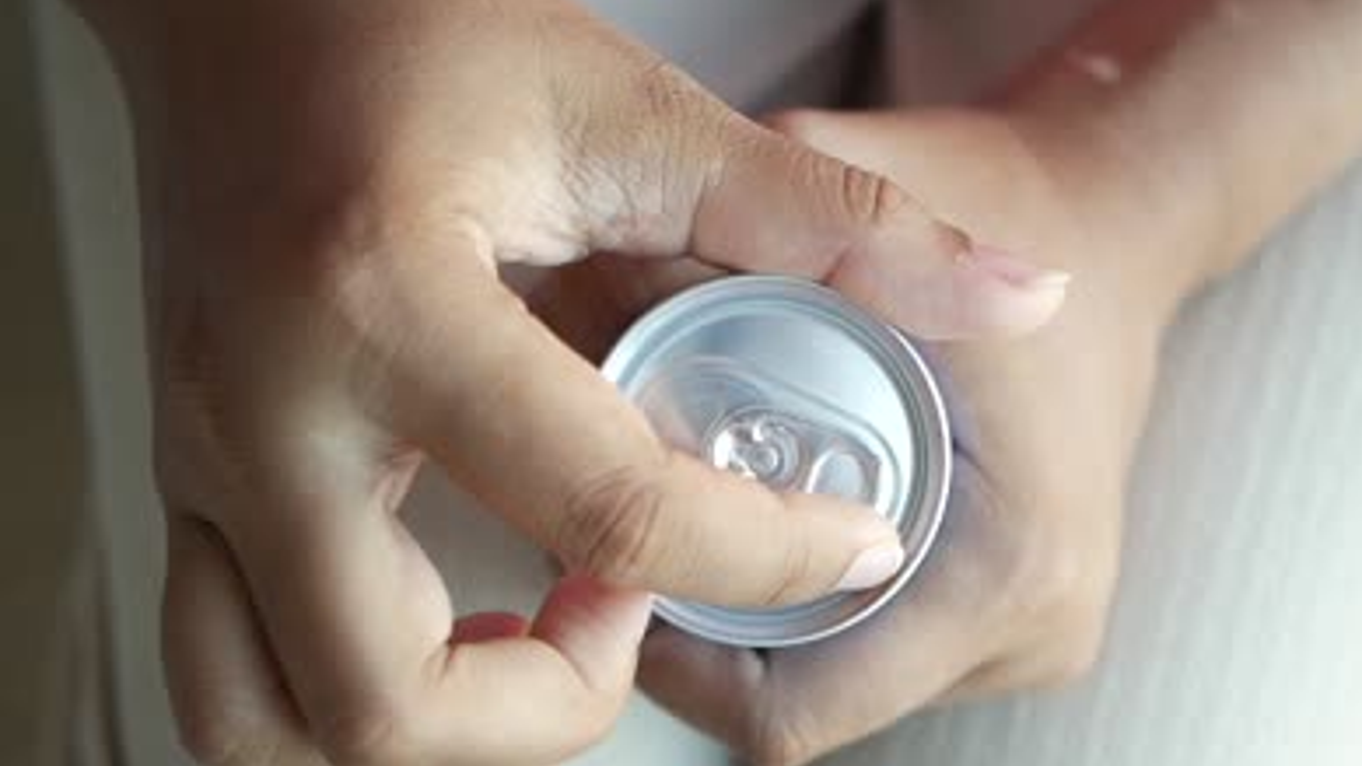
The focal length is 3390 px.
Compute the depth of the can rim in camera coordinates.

It's about 50.5 cm away.

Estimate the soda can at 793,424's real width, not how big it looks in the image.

roughly 5.4 cm

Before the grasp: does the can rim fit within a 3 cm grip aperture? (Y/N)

N.

